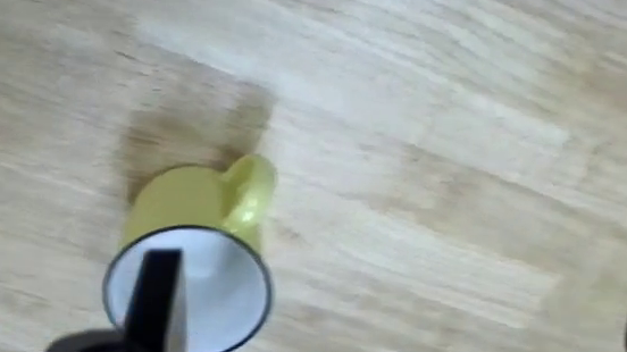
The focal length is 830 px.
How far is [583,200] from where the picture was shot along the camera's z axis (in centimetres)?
57.1

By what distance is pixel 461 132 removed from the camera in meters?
0.538

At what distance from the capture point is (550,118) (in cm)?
53.9

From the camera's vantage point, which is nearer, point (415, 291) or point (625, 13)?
point (625, 13)

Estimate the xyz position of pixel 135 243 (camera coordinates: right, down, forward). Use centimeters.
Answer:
(-9.9, 3.8, 45.7)

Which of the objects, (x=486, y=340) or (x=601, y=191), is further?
(x=486, y=340)

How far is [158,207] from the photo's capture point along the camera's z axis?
1.589 ft

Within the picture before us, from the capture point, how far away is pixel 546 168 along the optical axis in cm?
55.6

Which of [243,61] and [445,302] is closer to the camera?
[243,61]

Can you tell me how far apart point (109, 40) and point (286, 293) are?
21.6 centimetres

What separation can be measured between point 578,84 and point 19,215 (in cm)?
36.7

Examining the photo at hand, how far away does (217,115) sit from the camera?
0.517 metres

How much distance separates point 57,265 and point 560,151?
34.3 centimetres

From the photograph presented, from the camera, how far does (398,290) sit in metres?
0.594

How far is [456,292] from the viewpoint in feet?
1.966

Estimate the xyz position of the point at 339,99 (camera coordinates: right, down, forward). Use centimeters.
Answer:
(1.5, -4.8, 52.0)

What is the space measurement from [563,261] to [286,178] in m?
0.207

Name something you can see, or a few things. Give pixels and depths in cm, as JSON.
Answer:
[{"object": "mug", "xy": [178, 204], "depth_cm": 48.0}]
